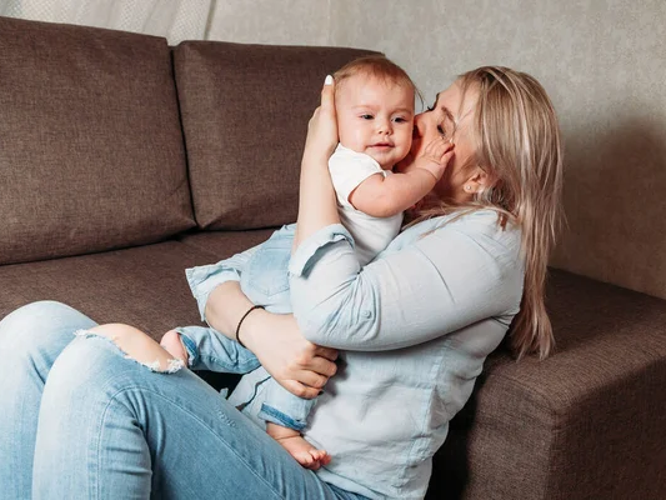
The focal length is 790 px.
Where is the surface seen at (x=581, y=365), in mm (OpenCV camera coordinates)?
(442, 205, 1400)

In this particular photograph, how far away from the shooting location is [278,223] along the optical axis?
7.23 feet

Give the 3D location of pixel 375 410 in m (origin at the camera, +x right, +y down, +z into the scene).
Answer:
(0.06, 0.24, 1.16)

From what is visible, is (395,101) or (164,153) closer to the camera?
(395,101)

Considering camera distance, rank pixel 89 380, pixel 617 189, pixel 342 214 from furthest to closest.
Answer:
pixel 617 189, pixel 342 214, pixel 89 380

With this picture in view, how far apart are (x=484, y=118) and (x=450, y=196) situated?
0.54ft

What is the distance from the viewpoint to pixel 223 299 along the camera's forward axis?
4.46 feet

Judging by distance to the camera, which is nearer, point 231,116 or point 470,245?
point 470,245

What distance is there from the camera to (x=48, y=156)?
181 centimetres

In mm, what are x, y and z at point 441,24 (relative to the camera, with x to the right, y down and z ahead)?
(337, -699, 2442)

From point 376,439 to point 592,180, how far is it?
46.4 inches

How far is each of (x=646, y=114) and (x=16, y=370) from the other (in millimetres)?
1517

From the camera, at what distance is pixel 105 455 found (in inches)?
38.7

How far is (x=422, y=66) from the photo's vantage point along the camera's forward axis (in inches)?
99.7

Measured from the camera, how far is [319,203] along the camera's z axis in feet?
3.81

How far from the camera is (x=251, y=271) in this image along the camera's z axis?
1.37 metres

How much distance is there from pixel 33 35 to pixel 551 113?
127cm

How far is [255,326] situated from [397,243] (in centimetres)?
26

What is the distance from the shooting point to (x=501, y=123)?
119 centimetres

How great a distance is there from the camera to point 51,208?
1.81 m

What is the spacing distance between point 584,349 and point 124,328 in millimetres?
853

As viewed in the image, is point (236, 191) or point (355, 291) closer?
point (355, 291)

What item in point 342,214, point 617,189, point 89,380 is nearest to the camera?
point 89,380
